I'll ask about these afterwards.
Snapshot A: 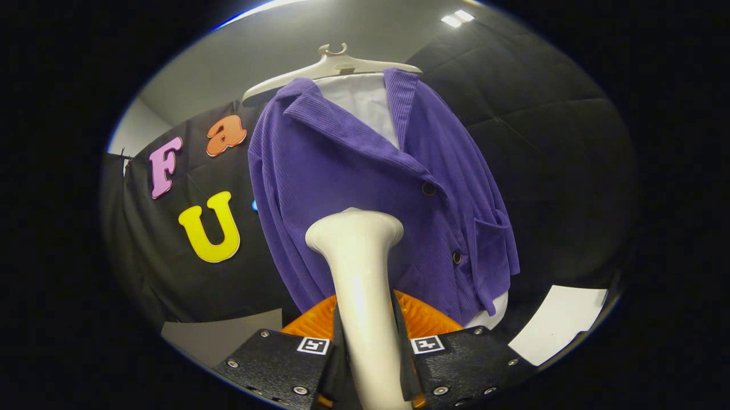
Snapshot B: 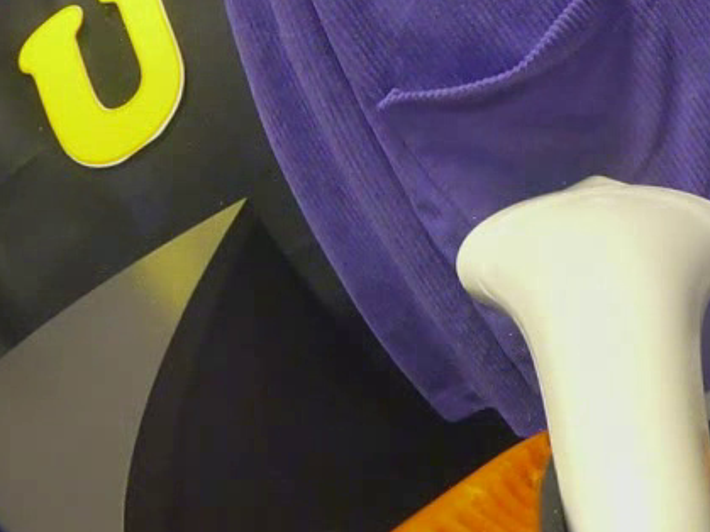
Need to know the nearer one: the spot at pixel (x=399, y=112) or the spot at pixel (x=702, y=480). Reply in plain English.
The spot at pixel (x=702, y=480) is the nearer one.
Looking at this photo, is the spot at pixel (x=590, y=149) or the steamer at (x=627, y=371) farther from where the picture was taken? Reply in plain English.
Probably the spot at pixel (x=590, y=149).
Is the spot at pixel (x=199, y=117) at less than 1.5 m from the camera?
yes
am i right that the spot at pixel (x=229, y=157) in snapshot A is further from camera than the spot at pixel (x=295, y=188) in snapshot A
yes
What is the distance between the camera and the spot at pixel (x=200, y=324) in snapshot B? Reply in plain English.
About 0.241 m.
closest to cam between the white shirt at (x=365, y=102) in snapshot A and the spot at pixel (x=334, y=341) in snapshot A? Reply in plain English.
I'd say the spot at pixel (x=334, y=341) in snapshot A.
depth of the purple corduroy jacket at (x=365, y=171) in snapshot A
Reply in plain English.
0.228 m or so.
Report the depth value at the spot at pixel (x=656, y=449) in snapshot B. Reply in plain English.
The depth is 0.102 m.
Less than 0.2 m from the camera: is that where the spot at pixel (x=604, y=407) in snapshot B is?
yes
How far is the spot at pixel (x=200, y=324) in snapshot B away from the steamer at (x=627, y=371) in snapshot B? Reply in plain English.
About 0.182 m.
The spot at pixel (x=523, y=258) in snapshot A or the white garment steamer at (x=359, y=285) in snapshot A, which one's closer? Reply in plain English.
It's the white garment steamer at (x=359, y=285) in snapshot A.
